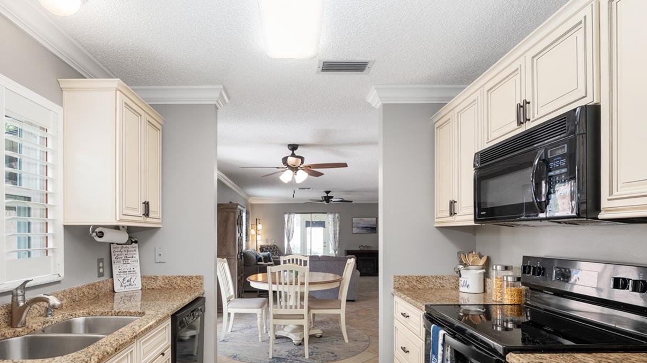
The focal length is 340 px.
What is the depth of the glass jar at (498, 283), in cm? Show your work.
Endpoints: (502, 264), (502, 301)
Real span: about 23.6 cm
Span in pixels = 301 - 264 = 37 px
Depth = focal length * real span / span in pixels = 340 * 23.6 / 37 = 216.9 cm
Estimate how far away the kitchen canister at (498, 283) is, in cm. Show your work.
Endpoints: (501, 264), (501, 301)
Real span: about 23.8 cm
Span in pixels = 301 - 264 = 37 px
Depth = focal length * real span / span in pixels = 340 * 23.8 / 37 = 218.7 cm
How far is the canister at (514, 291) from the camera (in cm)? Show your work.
Endpoints: (513, 274), (513, 304)
Real span: about 18.2 cm
Span in pixels = 304 - 274 = 30 px
Depth = focal length * real span / span in pixels = 340 * 18.2 / 30 = 206.3 cm
